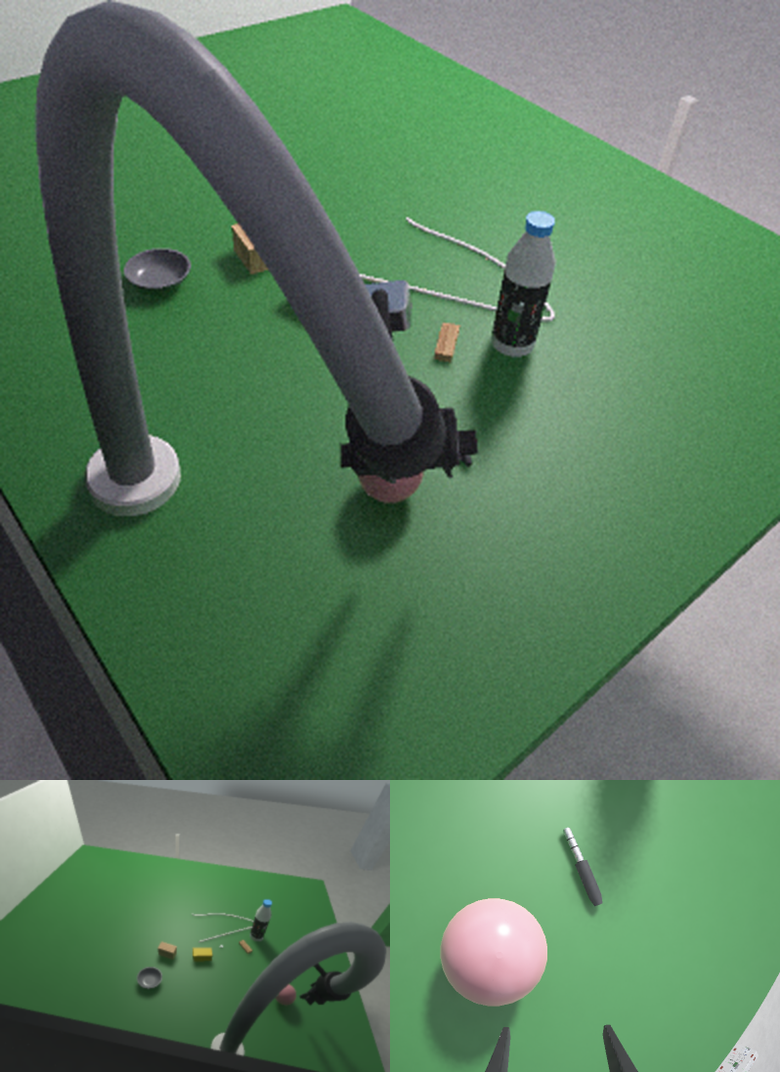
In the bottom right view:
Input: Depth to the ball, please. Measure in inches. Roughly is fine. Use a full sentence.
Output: In this image, the depth of the ball is roughly 6in.
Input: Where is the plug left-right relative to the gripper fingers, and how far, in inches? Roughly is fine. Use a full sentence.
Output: The lateral move that lines the hand up with the plug is 1in to the right.
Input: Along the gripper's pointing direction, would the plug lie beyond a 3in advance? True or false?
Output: True.
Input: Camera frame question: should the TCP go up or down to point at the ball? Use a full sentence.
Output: Going by the hand-eye camera, the hand must shift toward the ball up.
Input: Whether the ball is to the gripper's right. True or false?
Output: False.
